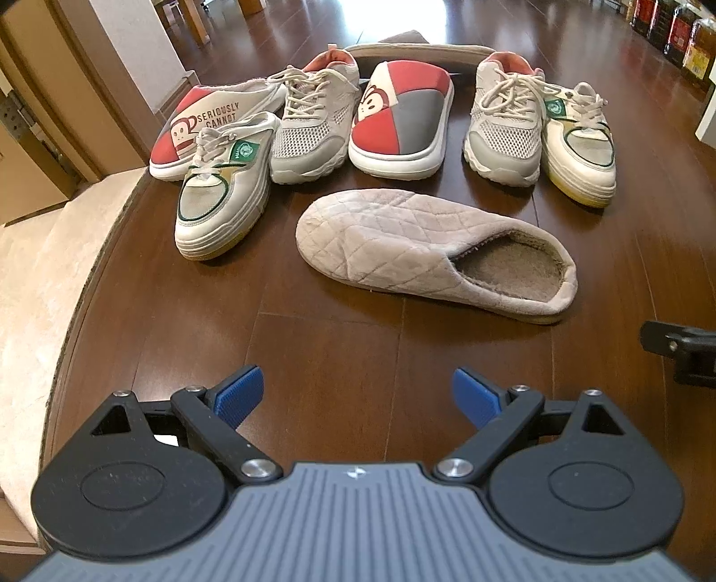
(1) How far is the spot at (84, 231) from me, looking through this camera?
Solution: 451 millimeters.
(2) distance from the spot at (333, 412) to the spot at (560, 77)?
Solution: 705 millimeters.
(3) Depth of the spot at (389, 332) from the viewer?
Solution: 299 millimeters.
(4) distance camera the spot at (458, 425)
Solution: 254 millimeters.
